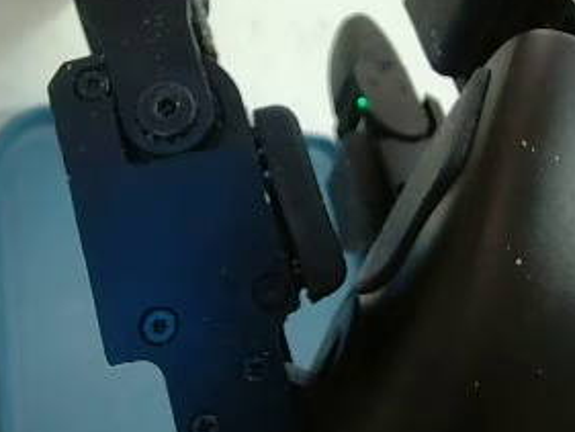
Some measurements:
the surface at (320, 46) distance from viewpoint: 422mm.
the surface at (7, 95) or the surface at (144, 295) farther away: The surface at (7, 95).
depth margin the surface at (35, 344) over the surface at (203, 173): 161mm.
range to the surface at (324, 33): 430mm.
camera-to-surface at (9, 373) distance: 231mm.
